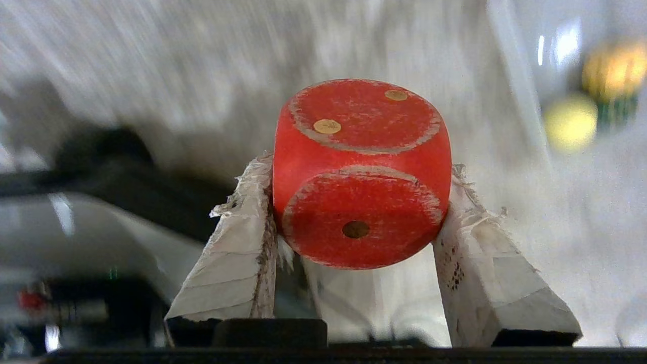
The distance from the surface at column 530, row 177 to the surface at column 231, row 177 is five hundred twelve millimetres.
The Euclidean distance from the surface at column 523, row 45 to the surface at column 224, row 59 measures four hundred twenty-seven millimetres.
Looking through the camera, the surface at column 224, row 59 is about four hundred sixty-six millimetres away.
